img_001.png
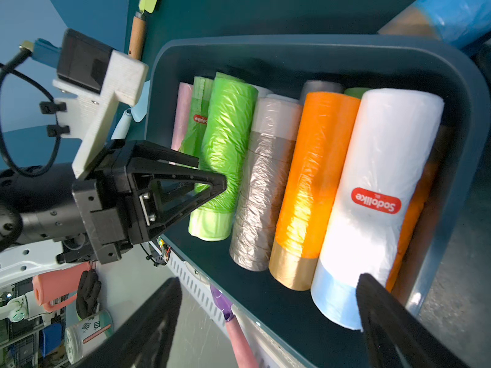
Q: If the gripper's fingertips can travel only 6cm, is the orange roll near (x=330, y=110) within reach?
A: Nope
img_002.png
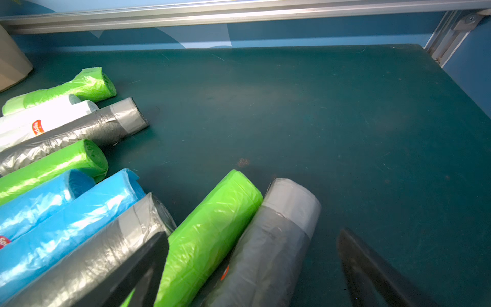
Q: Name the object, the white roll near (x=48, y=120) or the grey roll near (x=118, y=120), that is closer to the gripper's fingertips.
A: The grey roll
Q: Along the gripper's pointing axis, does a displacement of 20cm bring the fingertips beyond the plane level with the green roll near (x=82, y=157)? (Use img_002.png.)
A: Yep
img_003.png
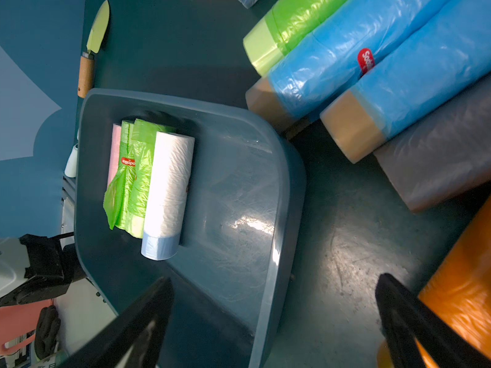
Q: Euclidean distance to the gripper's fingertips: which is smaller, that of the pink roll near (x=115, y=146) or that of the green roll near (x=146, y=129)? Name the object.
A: The green roll
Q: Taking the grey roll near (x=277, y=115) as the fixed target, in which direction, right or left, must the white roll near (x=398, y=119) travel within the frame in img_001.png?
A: Left
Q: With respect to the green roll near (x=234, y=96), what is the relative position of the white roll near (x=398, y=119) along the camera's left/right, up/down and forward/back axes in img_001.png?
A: Right by 10.5cm, down by 3.8cm, back by 7.1cm
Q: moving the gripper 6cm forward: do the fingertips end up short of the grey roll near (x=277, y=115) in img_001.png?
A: Yep
